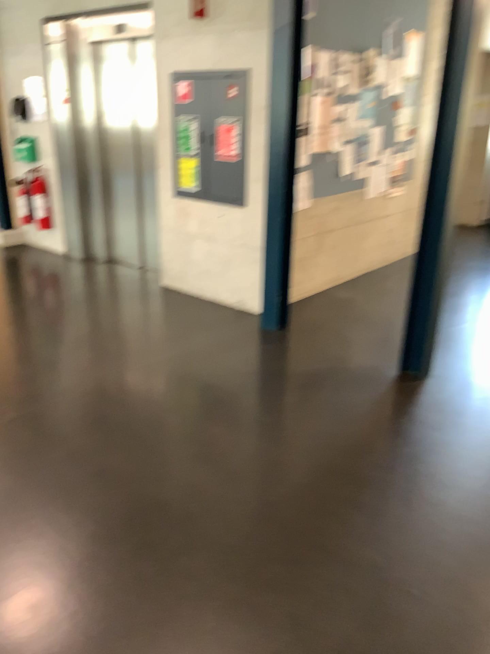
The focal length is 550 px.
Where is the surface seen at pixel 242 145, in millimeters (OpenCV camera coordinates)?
(-11, -1300, 4086)

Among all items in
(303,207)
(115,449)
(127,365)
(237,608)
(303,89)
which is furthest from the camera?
(303,207)

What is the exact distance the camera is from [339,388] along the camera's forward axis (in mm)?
3225

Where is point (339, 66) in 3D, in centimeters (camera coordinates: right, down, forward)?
(76, -202, 436)

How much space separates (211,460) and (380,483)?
0.77 m

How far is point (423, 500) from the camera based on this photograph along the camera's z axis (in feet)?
7.59

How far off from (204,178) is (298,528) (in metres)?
3.07

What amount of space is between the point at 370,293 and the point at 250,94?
2.01 metres

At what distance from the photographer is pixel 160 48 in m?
4.43

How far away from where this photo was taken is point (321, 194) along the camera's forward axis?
4.60 meters

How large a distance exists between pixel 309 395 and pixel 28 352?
1865 millimetres

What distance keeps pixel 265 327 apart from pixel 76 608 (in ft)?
8.24

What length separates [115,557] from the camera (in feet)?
6.50

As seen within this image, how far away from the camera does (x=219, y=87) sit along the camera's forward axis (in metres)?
4.09

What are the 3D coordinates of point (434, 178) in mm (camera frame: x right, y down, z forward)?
(1076, -799, 3100)

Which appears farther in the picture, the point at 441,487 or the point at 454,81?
the point at 454,81

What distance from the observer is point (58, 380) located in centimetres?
324

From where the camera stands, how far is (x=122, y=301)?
462cm

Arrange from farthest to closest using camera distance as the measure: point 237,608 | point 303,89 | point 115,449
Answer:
point 303,89 → point 115,449 → point 237,608

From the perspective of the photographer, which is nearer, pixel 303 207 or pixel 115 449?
pixel 115 449

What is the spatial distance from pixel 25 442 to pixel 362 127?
3.91 meters

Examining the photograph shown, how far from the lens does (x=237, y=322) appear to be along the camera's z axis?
425 centimetres
